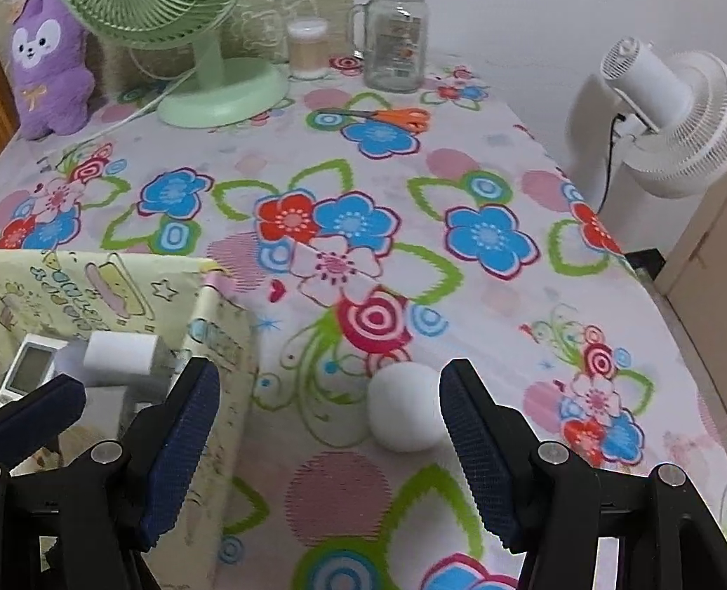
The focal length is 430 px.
the spot at pixel 566,59 depth value: 0.635 m
the spot at pixel 81,210 depth value: 0.357 m
the spot at pixel 130,82 depth value: 0.525 m
the spot at pixel 636,155 depth value: 0.613 m
the spot at pixel 290,276 depth value: 0.314 m
the spot at pixel 217,238 depth value: 0.339 m
the spot at pixel 104,381 depth from viewpoint: 0.215 m
